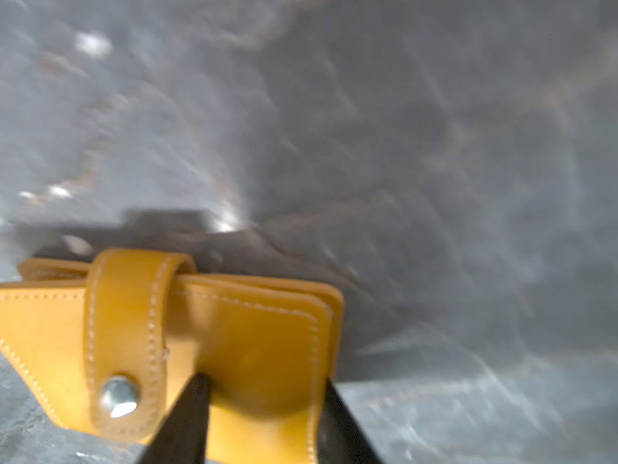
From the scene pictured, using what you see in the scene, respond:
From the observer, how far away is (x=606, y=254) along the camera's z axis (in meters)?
0.08

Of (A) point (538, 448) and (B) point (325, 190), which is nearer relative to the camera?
(B) point (325, 190)

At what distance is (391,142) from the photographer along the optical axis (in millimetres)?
65

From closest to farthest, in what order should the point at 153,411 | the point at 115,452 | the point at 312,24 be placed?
the point at 312,24
the point at 153,411
the point at 115,452

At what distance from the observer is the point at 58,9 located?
0.05 meters

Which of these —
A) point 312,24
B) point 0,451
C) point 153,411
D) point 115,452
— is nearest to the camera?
point 312,24

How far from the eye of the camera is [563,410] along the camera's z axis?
0.10 metres

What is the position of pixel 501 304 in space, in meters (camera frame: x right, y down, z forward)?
(0.049, 0.017, 0.085)

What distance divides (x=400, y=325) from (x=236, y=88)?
7.5cm

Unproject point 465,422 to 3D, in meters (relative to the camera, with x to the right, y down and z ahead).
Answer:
(0.052, 0.060, 0.112)

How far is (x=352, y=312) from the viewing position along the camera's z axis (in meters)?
0.09

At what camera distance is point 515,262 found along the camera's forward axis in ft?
0.26

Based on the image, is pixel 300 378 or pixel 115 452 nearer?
pixel 300 378

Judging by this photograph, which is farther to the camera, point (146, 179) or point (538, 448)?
point (538, 448)

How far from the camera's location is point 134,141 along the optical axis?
6.6cm

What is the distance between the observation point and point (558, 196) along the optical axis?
7.0 centimetres

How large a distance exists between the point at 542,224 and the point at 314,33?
0.06 meters

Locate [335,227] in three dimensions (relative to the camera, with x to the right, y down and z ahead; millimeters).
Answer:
(6, -1, 76)

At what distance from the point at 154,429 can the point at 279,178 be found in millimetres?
72

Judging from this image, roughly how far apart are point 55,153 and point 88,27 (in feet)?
0.11

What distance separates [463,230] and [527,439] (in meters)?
0.08

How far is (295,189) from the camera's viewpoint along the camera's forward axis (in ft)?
0.23
